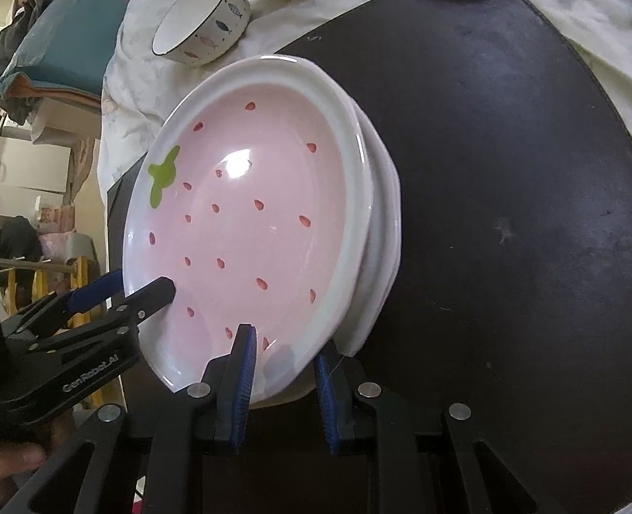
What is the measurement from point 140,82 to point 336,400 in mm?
449

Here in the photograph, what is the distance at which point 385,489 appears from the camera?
0.142 ft

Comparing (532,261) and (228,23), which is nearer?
(532,261)

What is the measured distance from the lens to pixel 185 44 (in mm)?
202

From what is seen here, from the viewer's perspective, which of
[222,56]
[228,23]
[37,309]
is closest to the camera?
[37,309]

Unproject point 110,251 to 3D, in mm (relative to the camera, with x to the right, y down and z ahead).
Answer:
(-251, -7, 307)

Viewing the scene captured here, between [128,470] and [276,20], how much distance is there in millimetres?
314

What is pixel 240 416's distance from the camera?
0.222ft

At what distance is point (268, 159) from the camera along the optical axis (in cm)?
14.9

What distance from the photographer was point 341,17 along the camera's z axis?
0.587 feet

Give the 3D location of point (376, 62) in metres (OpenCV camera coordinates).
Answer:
(0.043, -0.127, 0.164)

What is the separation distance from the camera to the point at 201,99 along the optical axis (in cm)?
16.6

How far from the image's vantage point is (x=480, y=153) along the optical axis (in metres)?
0.13

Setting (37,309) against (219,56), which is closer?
(37,309)

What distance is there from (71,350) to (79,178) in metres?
2.42

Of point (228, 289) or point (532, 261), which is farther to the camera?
point (228, 289)

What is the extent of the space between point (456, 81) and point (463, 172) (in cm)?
5.8

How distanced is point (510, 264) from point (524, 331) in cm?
3.3

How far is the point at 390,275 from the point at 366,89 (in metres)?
0.12

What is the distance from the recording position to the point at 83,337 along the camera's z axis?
0.12 meters

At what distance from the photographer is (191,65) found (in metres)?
0.25

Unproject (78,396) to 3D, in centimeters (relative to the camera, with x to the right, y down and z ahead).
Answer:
(-10.6, 6.4, 9.3)

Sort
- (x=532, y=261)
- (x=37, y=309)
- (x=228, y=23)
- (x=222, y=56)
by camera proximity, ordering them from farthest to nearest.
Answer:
1. (x=222, y=56)
2. (x=228, y=23)
3. (x=37, y=309)
4. (x=532, y=261)
